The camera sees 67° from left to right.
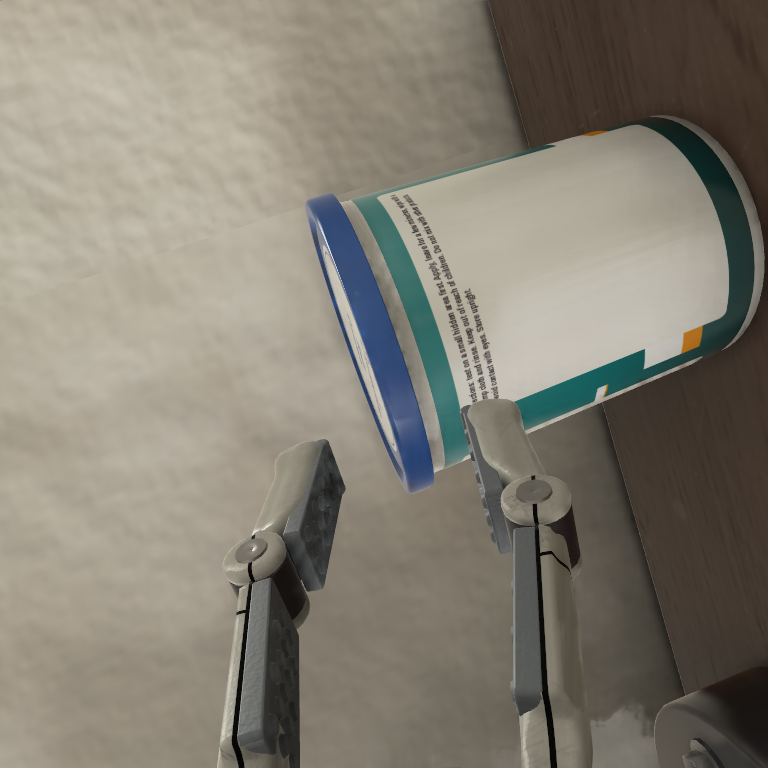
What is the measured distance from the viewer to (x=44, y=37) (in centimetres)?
27.4

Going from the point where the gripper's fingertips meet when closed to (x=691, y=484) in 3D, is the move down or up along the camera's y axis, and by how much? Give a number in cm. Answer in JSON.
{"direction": "down", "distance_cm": 2.4}

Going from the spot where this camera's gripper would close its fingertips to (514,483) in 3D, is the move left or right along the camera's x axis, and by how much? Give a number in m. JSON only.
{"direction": "right", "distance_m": 0.020}

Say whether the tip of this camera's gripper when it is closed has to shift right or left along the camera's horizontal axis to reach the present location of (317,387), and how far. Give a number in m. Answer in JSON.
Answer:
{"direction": "left", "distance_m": 0.040}

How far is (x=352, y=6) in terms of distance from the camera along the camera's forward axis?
11.41 inches

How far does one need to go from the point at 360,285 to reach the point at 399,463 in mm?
78

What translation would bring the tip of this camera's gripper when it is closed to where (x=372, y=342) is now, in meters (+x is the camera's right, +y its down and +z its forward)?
(-0.007, -0.034, 0.028)

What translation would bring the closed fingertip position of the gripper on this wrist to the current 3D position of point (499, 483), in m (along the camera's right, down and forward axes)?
(0.018, -0.004, -0.022)

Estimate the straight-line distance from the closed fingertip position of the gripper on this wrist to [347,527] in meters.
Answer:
0.203

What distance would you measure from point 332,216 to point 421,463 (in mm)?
78

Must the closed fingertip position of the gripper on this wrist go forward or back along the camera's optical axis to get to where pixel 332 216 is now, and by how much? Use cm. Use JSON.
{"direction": "forward", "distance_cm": 4.2}

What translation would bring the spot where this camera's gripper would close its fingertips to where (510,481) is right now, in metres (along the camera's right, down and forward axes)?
(0.020, -0.004, -0.021)

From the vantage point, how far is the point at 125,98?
11.09 inches

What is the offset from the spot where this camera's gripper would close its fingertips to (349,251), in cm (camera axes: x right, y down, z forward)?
(-1.3, -5.9, 3.3)

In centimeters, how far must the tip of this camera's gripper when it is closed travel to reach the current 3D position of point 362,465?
19.2

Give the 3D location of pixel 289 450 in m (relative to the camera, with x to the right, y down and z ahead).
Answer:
(-0.023, 0.016, 0.139)

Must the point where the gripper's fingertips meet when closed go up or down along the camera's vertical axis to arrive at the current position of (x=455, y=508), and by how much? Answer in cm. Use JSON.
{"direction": "down", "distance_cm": 4.9}

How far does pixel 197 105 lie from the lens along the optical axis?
28.6 centimetres

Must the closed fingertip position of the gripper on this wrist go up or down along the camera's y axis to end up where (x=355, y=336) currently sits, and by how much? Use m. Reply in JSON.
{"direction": "up", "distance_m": 0.039}

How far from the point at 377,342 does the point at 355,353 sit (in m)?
0.086
